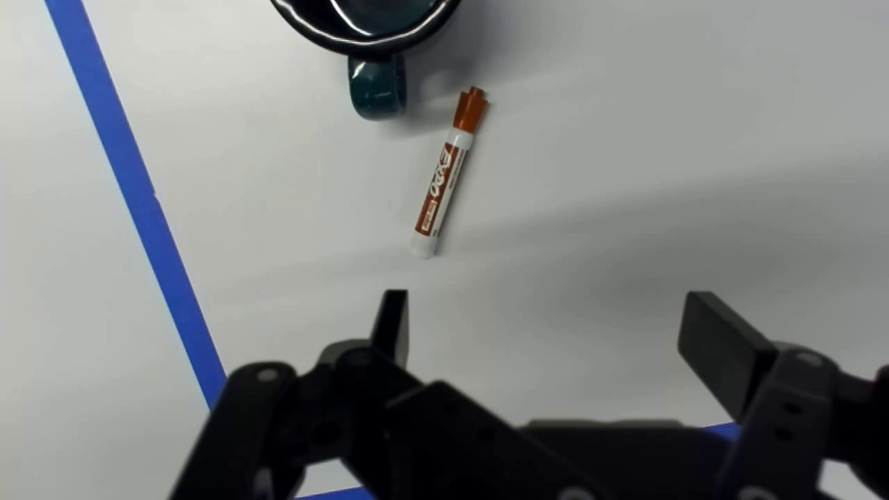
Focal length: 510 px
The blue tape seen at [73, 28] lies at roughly 337 millimeters from the camera.
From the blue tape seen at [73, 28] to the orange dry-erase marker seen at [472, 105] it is 268 millimeters.
